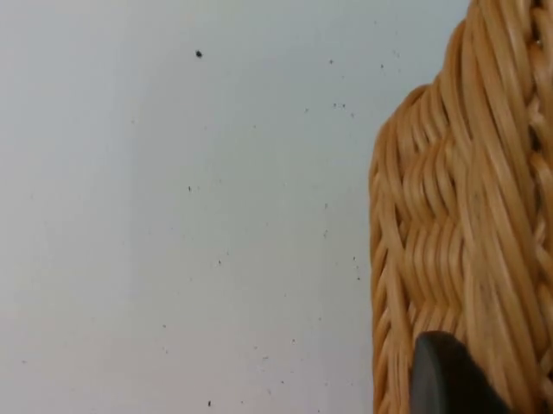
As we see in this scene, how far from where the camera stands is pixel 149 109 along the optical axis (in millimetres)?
180

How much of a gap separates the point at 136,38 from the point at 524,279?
0.146 metres

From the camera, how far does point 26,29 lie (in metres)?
0.168

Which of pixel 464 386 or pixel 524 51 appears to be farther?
pixel 524 51

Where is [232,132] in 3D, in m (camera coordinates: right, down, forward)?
(-0.017, -0.030, 0.187)

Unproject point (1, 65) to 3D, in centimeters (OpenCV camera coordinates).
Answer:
(-8.5, -4.6, 16.3)

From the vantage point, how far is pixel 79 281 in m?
0.158

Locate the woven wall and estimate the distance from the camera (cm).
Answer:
[467, 216], 11.4 cm

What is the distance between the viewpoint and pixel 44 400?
0.483 ft

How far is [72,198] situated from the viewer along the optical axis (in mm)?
162

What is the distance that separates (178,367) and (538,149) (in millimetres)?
117

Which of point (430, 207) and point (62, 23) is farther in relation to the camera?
point (62, 23)

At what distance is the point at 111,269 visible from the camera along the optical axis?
16.3 cm

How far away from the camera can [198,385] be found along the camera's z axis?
0.165 meters

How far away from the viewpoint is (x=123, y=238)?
0.545 feet

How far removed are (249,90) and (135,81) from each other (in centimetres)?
4.0

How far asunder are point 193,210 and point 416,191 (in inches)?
3.04
